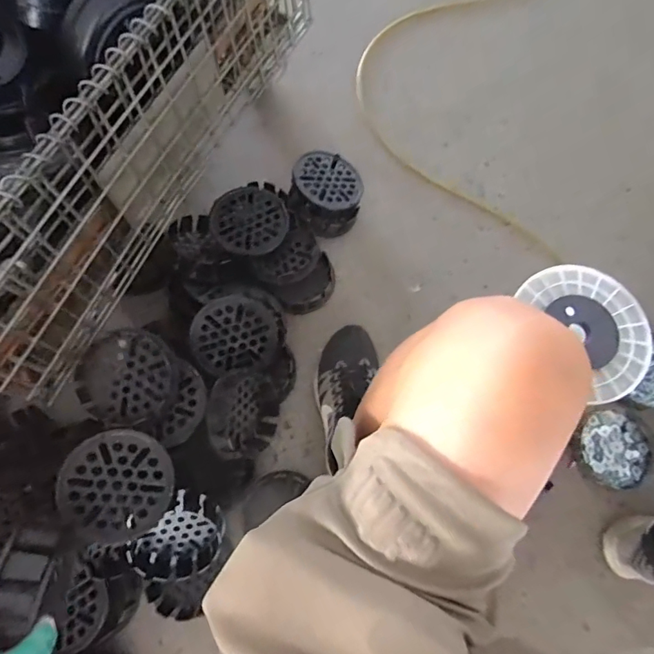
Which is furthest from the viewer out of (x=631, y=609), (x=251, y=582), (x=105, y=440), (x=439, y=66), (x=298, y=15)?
(x=439, y=66)

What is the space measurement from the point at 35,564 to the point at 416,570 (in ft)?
1.224

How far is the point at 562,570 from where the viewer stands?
0.759m

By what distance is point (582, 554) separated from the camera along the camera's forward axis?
2.483ft

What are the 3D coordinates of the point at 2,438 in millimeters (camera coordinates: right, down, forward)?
(-522, 180, 762)

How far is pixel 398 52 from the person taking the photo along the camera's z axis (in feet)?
3.592

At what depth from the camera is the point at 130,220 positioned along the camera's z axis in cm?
64.8

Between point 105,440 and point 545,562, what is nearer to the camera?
point 105,440

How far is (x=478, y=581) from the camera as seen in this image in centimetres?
32.9

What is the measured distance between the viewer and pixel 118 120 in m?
0.557

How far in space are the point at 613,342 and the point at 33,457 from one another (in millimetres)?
909

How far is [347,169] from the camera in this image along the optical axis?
2.907ft

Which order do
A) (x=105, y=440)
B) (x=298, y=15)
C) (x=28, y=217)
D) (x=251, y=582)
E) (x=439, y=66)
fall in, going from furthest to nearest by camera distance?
(x=439, y=66)
(x=298, y=15)
(x=105, y=440)
(x=28, y=217)
(x=251, y=582)

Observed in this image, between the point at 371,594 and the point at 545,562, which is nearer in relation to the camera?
the point at 371,594

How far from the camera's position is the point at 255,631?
337 mm

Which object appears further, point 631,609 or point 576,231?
point 576,231

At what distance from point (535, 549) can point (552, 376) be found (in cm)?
59.4

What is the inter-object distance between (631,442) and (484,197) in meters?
0.510

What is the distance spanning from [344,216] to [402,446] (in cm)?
62.1

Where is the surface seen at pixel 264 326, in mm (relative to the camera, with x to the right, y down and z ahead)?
(-99, -1, 742)

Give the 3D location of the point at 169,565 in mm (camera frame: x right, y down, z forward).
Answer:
(-231, 349, 691)

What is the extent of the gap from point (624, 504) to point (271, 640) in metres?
0.697

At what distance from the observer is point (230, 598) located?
1.139 feet
